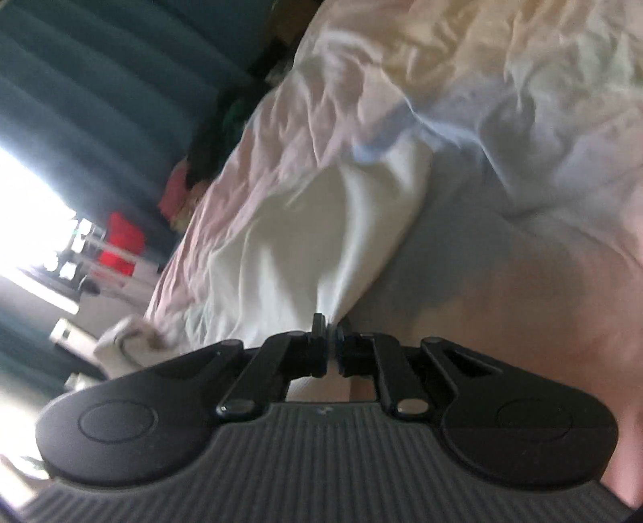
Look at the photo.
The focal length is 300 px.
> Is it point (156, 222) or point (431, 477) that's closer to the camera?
Point (431, 477).
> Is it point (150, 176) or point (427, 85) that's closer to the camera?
Point (427, 85).
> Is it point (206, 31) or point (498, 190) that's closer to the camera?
Point (498, 190).
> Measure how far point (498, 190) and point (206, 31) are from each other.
175.4 cm.
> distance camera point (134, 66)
106.6 cm.
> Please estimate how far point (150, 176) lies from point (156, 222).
24.6 cm.
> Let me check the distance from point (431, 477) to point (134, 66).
178.4 cm.
